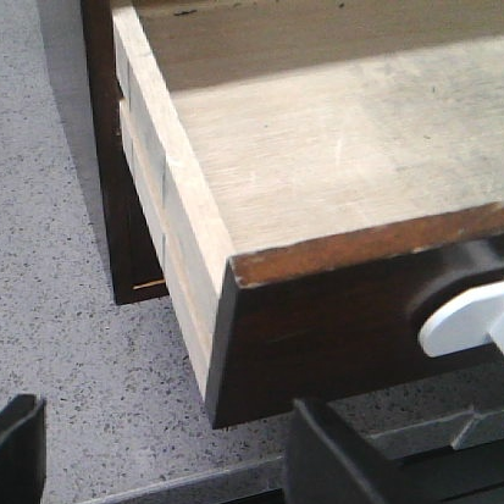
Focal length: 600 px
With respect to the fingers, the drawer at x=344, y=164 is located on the right.
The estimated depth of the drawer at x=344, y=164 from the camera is 26.4 cm.
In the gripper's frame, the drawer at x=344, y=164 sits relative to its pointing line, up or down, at 2.2 cm up.
